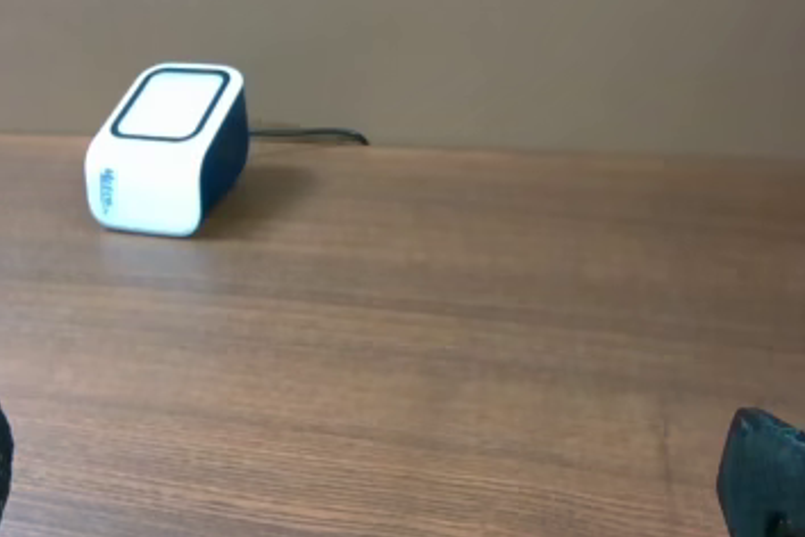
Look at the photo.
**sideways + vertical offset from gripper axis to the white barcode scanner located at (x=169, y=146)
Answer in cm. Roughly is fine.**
Left by 14 cm and down by 12 cm

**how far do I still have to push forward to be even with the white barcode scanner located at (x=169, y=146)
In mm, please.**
390 mm

